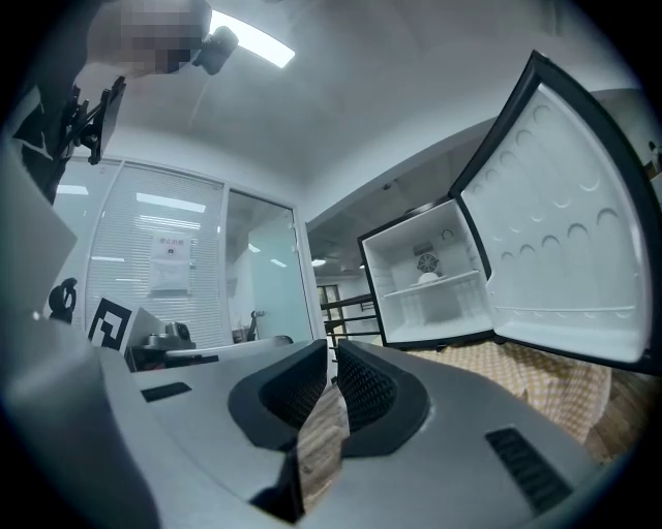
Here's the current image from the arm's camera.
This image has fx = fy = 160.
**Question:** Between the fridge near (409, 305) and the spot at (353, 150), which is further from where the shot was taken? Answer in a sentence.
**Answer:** Of the two, the spot at (353, 150) and the fridge near (409, 305), the farther is the spot at (353, 150).

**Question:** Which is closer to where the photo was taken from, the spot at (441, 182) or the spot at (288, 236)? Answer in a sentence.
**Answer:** For the spot at (441, 182) versus the spot at (288, 236), closer to the camera is the spot at (288, 236).

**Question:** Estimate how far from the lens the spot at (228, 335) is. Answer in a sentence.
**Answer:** Looking through the camera, the spot at (228, 335) is about 3.5 ft away.

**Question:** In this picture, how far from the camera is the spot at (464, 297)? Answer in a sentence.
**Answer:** From the lens, the spot at (464, 297) is about 1.7 ft away.

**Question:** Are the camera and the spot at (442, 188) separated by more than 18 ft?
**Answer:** No.

